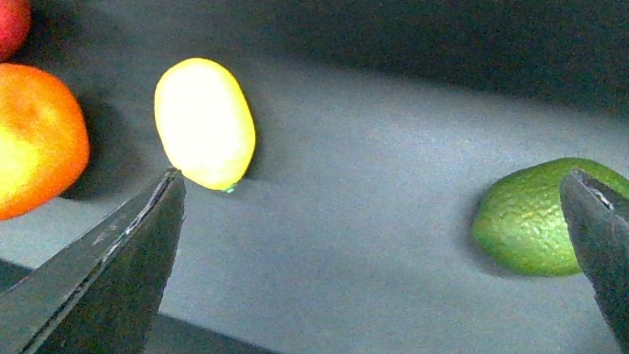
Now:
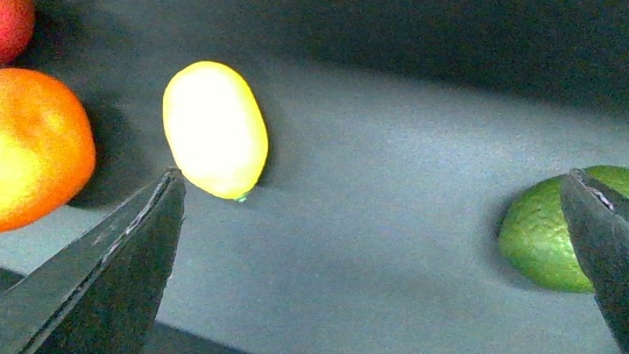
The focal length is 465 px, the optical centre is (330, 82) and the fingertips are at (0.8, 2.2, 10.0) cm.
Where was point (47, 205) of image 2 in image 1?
[41, 196]
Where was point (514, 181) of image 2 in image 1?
[487, 172]
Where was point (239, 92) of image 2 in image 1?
[228, 88]
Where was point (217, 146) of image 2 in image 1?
[206, 139]
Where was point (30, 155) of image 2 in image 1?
[26, 147]
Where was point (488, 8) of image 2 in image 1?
[466, 9]
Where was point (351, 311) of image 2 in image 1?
[334, 298]
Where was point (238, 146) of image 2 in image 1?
[226, 139]
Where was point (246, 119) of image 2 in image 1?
[234, 113]
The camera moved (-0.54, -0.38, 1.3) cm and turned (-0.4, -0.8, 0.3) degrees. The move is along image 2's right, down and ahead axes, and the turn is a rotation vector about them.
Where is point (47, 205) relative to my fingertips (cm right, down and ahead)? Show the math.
Same point in image 1: (41, 196)
Lens distortion: small
Corrected for the turn = (41, 196) rotated by (0.4, 0.8, -0.3) degrees = (51, 193)
Disparity in y = 193 - 205 = -12 px
Pixels from centre = 193 - 82 = 111 px
Depth = (focal length × move down - pixels from centre × move ahead) / disparity = (465 × (-0.38) - 111 × 1.3) / (-12) = (-176.7 - 144.3) / (-12) = -321 / (-12) = 26.8 cm
Right of the camera ≈ -16.5 cm
Down from the camera ≈ 7.2 cm
Offset = (right, down, depth) - fingertips = (-16.5, 7.2, 26.8) - (0.8, 2.2, 10.0) = (-17.3, 5.0, 16.8) cm
Between the fingers? no
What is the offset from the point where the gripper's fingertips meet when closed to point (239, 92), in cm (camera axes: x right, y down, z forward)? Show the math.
Same point in image 1: (228, 88)
Lens distortion: small
Corrected for the turn = (228, 88) rotated by (0.4, 0.8, -0.3) degrees = (235, 85)
Disparity in y = 85 - 92 = -7 px, too small to triangulate
Depth by eye ≈ 26.0 cm
Right of the camera = (x - centre x) × depth / focal length = (239 - 330) × 26.0 / 465 = -5.1 cm
Down from the camera = (y - centre y) × depth / focal length = (92 - 82) × 26.0 / 465 = 0.6 cm
Offset = (right, down, depth) - fingertips = (-5.1, 0.6, 26.0) - (0.8, 2.2, 10.0) = (-5.9, -1.6, 16.0) cm
Between the fingers? no
